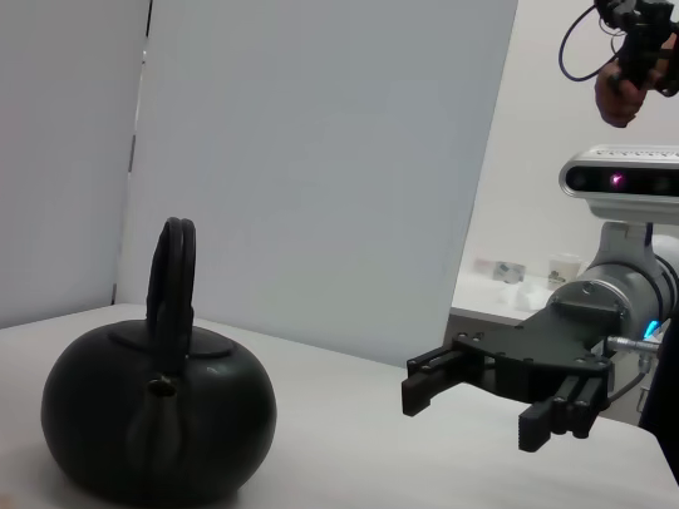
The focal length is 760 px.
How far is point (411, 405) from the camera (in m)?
0.410
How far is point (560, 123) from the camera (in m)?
2.210
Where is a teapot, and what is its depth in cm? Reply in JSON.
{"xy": [158, 416], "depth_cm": 37.9}
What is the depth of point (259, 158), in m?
0.858
